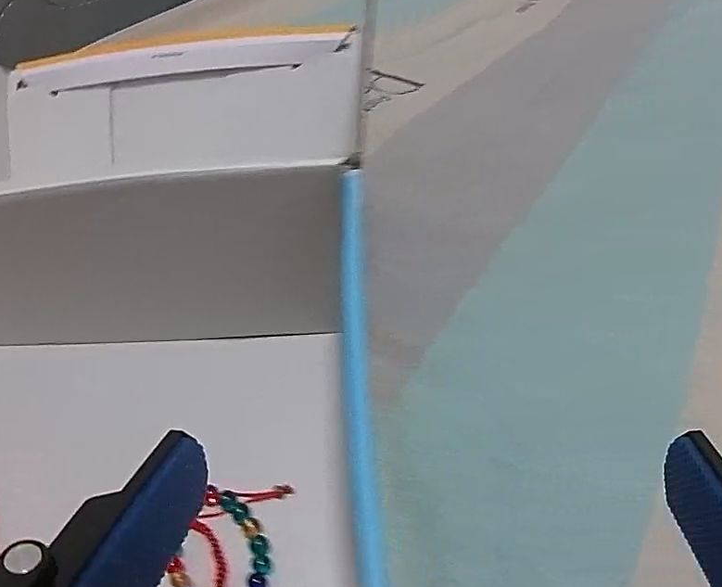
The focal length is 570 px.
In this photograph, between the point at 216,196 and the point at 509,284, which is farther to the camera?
the point at 509,284

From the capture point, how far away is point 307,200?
263 millimetres

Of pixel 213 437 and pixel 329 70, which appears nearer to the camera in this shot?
pixel 213 437

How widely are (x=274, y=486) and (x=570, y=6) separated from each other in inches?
32.46

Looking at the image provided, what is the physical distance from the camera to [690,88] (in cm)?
59.7

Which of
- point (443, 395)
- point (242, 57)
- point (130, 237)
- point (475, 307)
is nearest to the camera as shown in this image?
point (130, 237)

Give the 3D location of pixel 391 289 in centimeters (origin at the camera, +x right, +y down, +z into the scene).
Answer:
(1.9, -0.2, 36.2)

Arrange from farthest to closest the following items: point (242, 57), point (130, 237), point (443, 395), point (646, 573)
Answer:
point (242, 57) > point (443, 395) > point (130, 237) > point (646, 573)

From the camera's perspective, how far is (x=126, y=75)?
0.45 m

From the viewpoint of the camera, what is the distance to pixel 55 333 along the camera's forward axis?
33.0 centimetres

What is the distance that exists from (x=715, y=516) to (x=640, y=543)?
19.2cm

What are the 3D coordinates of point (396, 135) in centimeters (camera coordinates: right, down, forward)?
(3.0, -14.3, 50.5)

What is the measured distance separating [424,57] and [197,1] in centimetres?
41.4

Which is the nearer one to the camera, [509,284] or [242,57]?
[509,284]

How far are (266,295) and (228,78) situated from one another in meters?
0.24

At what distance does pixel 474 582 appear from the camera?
0.770ft

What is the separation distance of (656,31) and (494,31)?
26.7 centimetres

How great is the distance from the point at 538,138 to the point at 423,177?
0.438 ft

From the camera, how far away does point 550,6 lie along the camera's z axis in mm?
769

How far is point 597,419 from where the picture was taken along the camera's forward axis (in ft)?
0.94

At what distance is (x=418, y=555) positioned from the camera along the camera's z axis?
0.25 metres

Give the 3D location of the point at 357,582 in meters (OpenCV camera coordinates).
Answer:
(-0.005, 0.131, 0.237)

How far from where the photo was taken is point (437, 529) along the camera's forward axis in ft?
0.83
